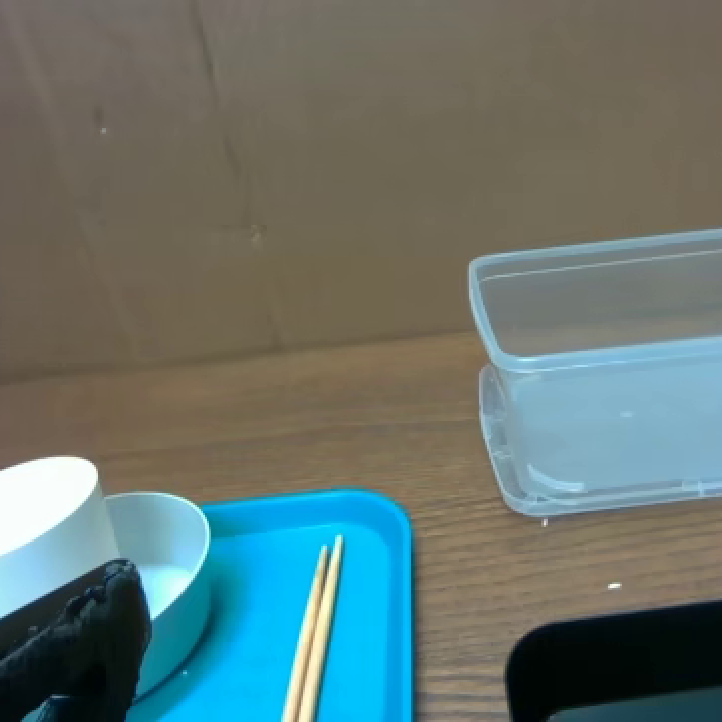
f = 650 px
Operator: What left-right shift would put the TCP in line with the teal tray located at (269, 532)? Reply in plain English.
Robot: Compared with the fingertips, the teal tray located at (269, 532) sits off to the side by 11.4cm left.
Operator: What's the sideways correction so the jaws line up with the small white cup located at (11, 538)? Reply in plain English.
Robot: The left-right offset of the small white cup located at (11, 538) with respect to the end effector is 19.1cm left.
Operator: Sideways distance, fingertips to the black tray located at (666, 662)? Reply in plain English.
Robot: The arm's lateral step to align the jaws with the black tray located at (666, 662) is 8.7cm right.
